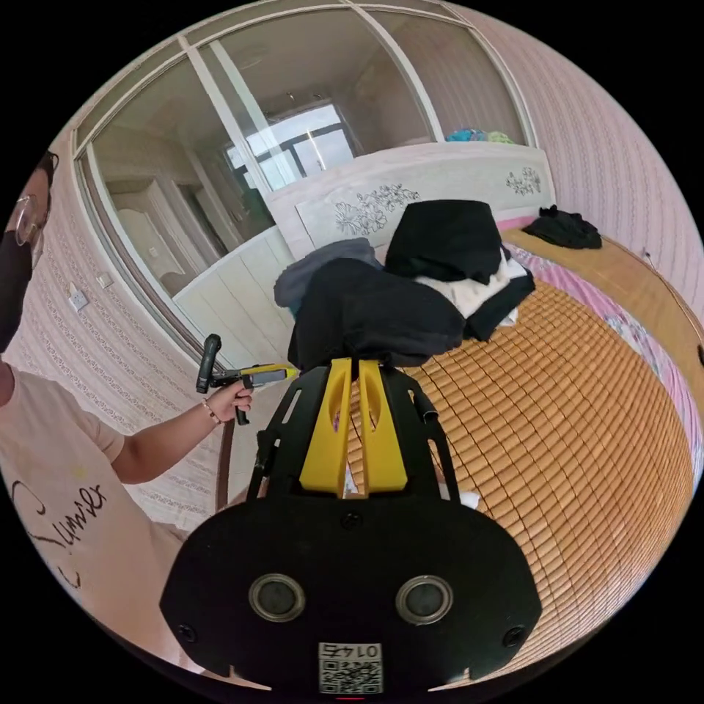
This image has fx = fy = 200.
So which is further, the spot at pixel (507, 208) or the spot at pixel (407, 471)? Answer in a sentence. Answer: The spot at pixel (507, 208) is the more distant one.
Depth of the spot at pixel (320, 223) from the viewer? Report lengths in millimeters. Answer in a sentence. Answer: It's about 808 millimetres away.
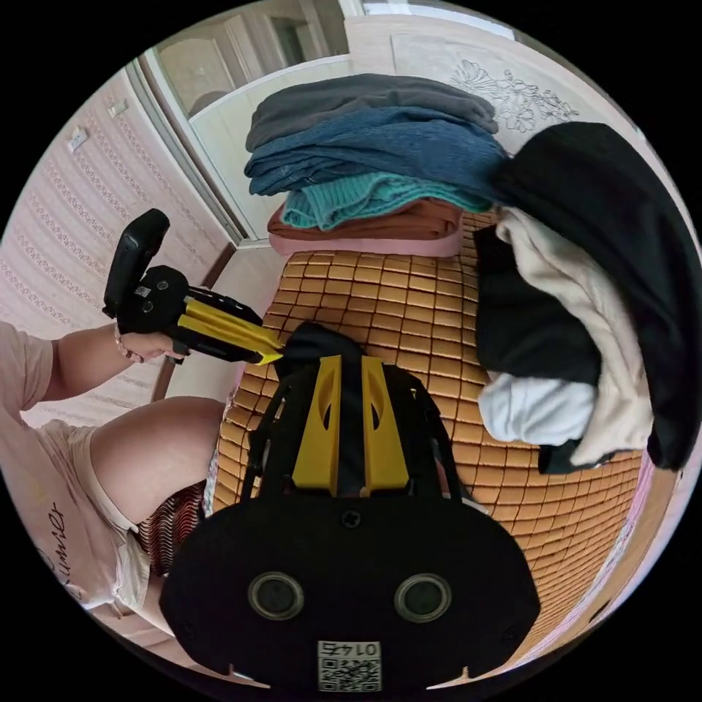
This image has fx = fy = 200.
So which is further, the spot at pixel (513, 370) or the spot at pixel (474, 275)? Answer in a sentence. Answer: The spot at pixel (474, 275) is the more distant one.
Depth of the spot at pixel (328, 339) from the viewer? Report lengths in millimeters. Answer in a sentence. Answer: It's about 207 millimetres away.
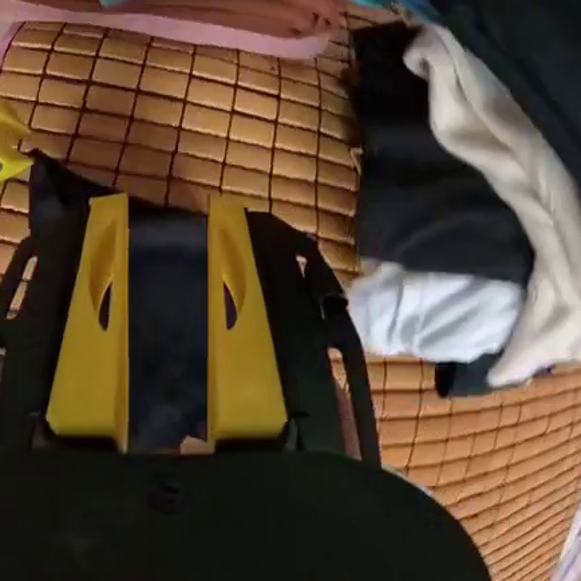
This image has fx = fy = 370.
So which is further, the spot at pixel (465, 390) or the spot at pixel (504, 180)? Answer in a sentence. Answer: The spot at pixel (465, 390) is the more distant one.
Depth of the spot at pixel (260, 419) from the viewer? Report lengths in millimeters. Answer in a sentence. Answer: It's about 68 millimetres away.
